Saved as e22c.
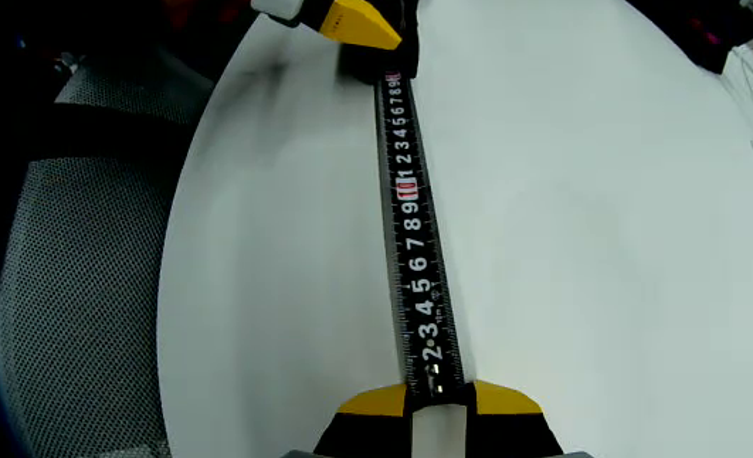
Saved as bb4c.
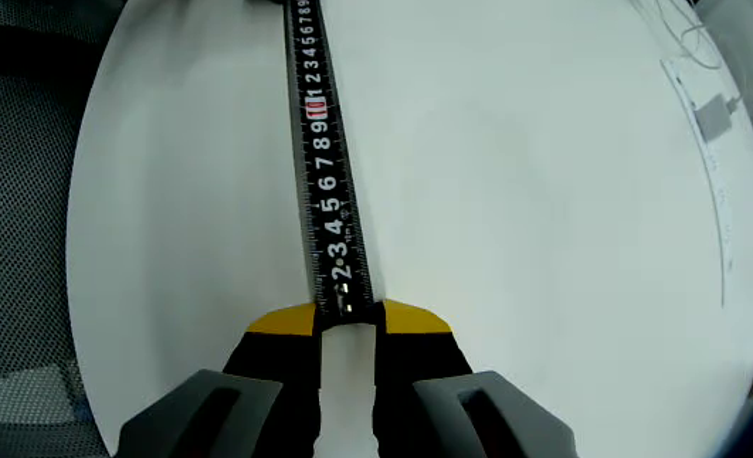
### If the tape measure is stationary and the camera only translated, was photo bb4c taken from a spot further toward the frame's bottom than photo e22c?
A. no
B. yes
B.

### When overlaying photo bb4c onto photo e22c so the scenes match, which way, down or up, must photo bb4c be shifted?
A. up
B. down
B.

